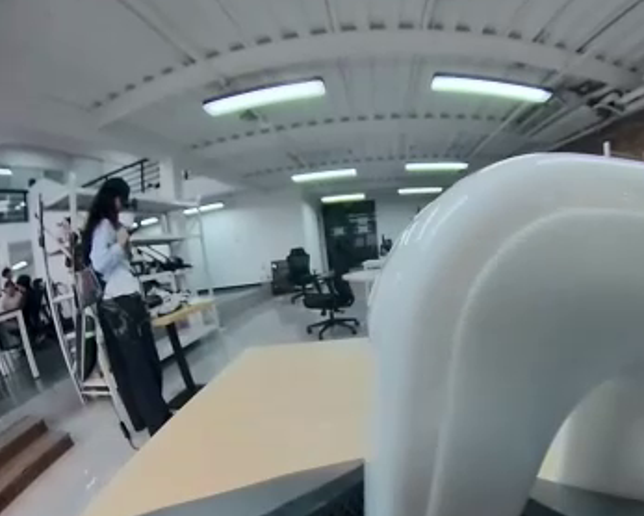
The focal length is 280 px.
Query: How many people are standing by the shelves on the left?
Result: One person
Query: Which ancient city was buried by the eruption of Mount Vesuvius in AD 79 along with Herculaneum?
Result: Pompeii was buried by that eruption along with Herculaneum.
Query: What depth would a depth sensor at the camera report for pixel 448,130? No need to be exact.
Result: 4.3 meters.
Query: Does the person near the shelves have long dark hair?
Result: Yes, the person near the shelves has long dark hair.
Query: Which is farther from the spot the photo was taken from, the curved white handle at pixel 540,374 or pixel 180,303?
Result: Pixel 180,303.
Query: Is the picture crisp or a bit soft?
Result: The picture is a bit soft, with little fine detail in the background.
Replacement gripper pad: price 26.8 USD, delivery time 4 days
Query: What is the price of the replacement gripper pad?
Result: 26.8 USD
